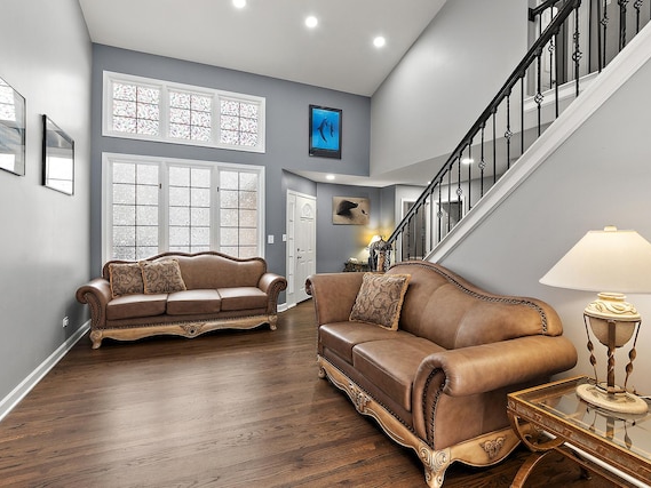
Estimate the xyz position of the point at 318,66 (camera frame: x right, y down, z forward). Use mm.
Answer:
(-106, -2777, 5406)

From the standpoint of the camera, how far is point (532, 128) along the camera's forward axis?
341 cm

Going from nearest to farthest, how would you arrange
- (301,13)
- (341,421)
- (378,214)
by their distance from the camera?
1. (341,421)
2. (301,13)
3. (378,214)

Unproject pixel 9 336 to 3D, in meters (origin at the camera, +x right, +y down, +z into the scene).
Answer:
(-2.26, 0.66, 2.48)

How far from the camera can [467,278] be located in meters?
2.73

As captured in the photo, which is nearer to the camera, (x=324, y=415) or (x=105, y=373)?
(x=324, y=415)

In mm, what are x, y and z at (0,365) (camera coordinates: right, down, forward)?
(-2201, 821, 2352)

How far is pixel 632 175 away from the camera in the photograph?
1.71 m

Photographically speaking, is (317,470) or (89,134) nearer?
(317,470)

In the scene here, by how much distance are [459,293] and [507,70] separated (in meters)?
2.71

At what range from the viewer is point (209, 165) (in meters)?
5.15

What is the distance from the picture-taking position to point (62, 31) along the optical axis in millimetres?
3451

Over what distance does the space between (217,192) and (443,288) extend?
3793 mm

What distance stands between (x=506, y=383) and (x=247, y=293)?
3481 millimetres

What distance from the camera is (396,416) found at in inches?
75.8

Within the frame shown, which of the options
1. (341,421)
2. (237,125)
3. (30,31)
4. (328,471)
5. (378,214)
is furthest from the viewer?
(378,214)

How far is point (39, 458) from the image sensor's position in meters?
1.88

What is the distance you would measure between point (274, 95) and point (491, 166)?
138 inches

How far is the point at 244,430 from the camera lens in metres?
2.17

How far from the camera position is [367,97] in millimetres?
6230

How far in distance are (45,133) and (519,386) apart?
4084 millimetres

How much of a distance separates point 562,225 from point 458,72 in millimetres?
3077
